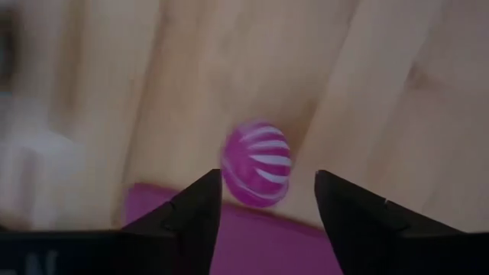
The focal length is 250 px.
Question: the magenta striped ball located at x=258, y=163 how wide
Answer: Looks like 4.6 cm.

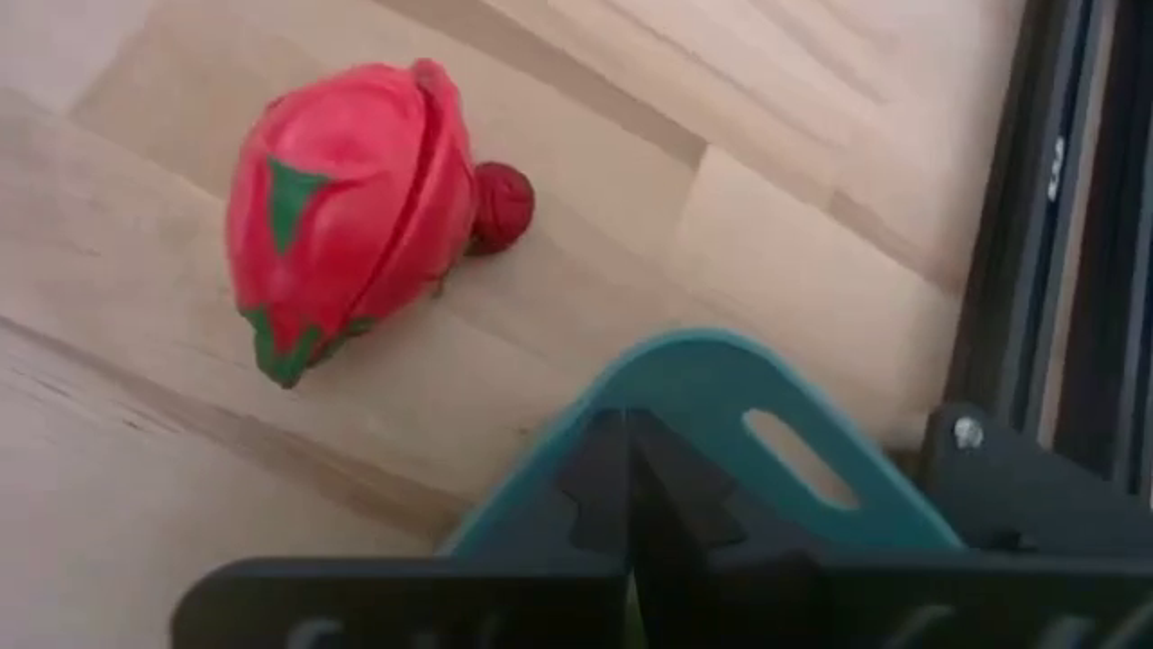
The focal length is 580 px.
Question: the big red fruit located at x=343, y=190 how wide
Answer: Looks like 5.3 cm.

